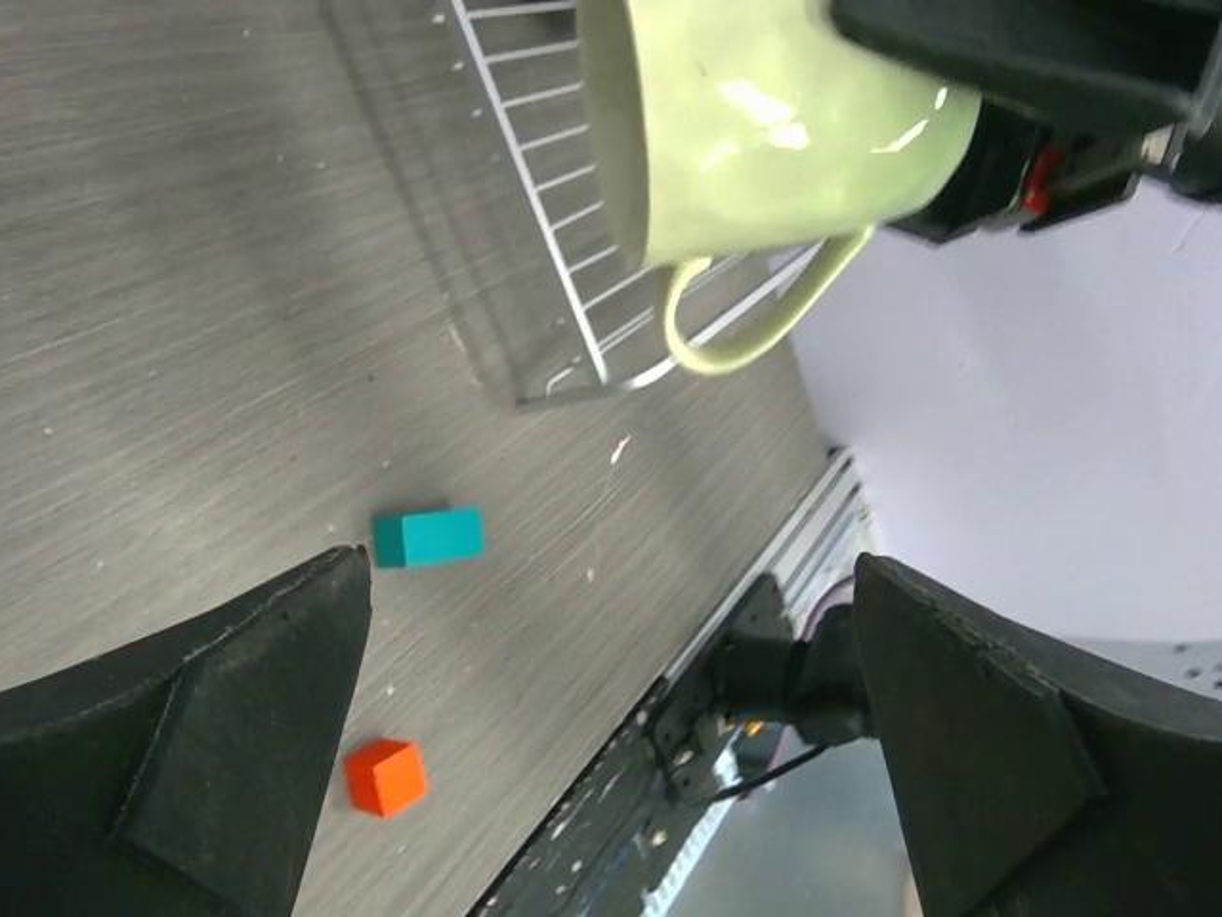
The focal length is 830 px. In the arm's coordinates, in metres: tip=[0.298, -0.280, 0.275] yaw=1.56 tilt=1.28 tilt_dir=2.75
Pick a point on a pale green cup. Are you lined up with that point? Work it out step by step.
Pale green cup: at (776, 142)
Where the gripper would land, going straight down: (88, 607)
Offset right in the image: about 0.036 m
Offset up in the image: about 0.096 m
Image right, in the arm's axes = (cos(yaw), sin(yaw)) = (cos(1.56), sin(1.56)) = (0.011, 1.000)
Image up, in the arm's axes = (-sin(yaw), cos(yaw)) = (-1.000, 0.011)
Move = offset right * image right + offset up * image up = 0.036 * (0.011, 1.000) + 0.096 * (-1.000, 0.011) = (-0.096, 0.037) m
New position = tip + move = (0.298, -0.280) + (-0.096, 0.037) = (0.202, -0.243) m
Length of the move = sqrt((-0.096)^2 + 0.037^2) = 0.103 m
Lined up (within 0.02 m)? 0.103 >= 0.02, so no
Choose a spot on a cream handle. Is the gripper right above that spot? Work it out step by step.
Cream handle: at (715, 358)
Where the gripper would land, going straight down: (88, 607)
Offset right in the image: about 0.093 m
Offset up in the image: about 0.073 m
Image right, in the arm's axes = (cos(yaw), sin(yaw)) = (cos(1.56), sin(1.56)) = (0.011, 1.000)
Image up, in the arm's axes = (-sin(yaw), cos(yaw)) = (-1.000, 0.011)
Move = offset right * image right + offset up * image up = 0.093 * (0.011, 1.000) + 0.073 * (-1.000, 0.011) = (-0.072, 0.094) m
New position = tip + move = (0.298, -0.280) + (-0.072, 0.094) = (0.226, -0.186) m
Length of the move = sqrt((-0.072)^2 + 0.094^2) = 0.118 m
Lined up (within 0.02 m)? 0.118 >= 0.02, so no
